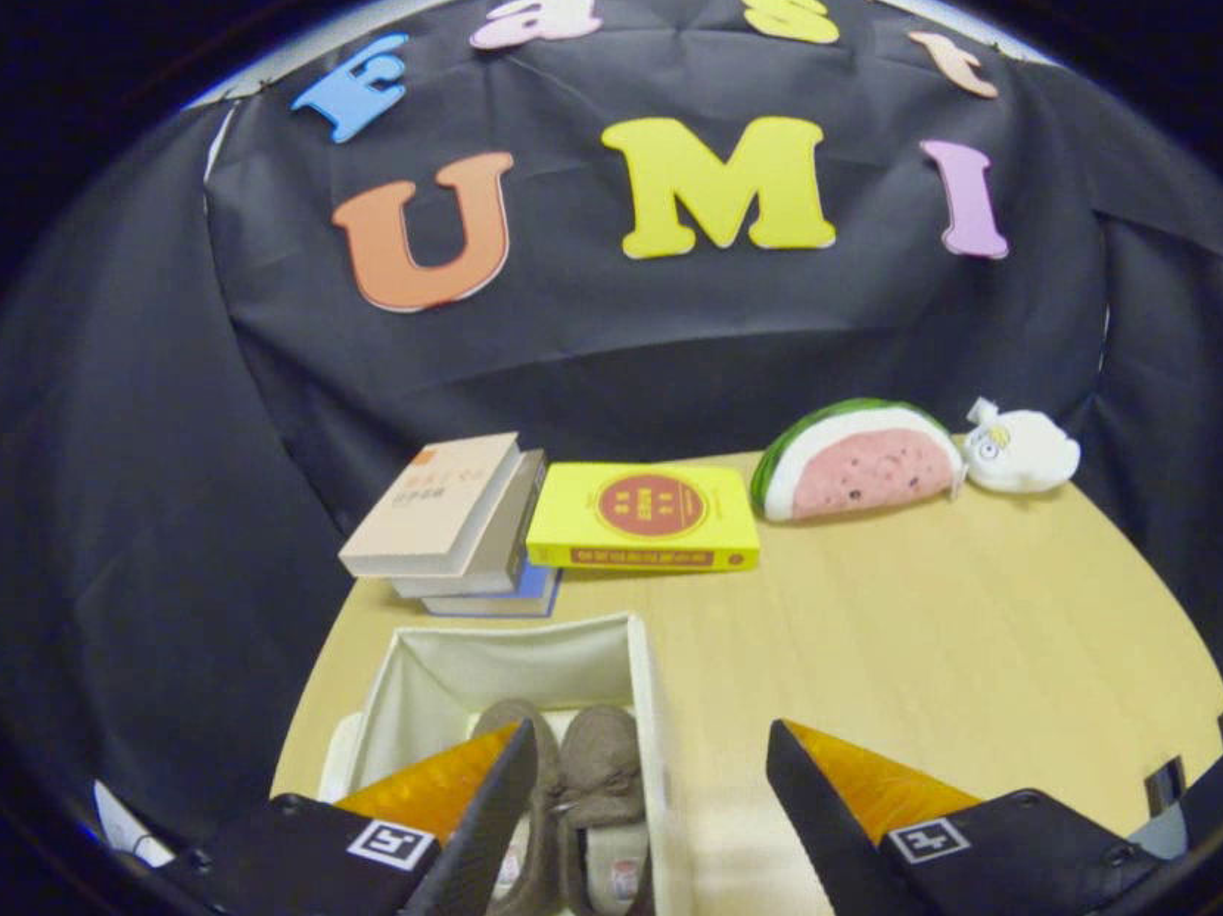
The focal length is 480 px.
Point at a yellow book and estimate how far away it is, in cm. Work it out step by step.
Position in the image: (628, 517)
Endpoints: (534, 514), (755, 520)
Size in the image = √((755 - 534)² + (520 - 514)²) = 221 px
Actual size ≈ 26.9 cm
Distance = focal length · actual size / size in the image = 480 · 26.9 / 221 = 58.4 cm
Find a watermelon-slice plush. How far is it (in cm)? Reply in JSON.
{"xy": [864, 454], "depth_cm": 55.5}
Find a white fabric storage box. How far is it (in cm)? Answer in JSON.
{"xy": [575, 664], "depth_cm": 34.7}
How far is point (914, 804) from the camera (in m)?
0.080
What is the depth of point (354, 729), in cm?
37.6
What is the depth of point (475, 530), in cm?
53.2
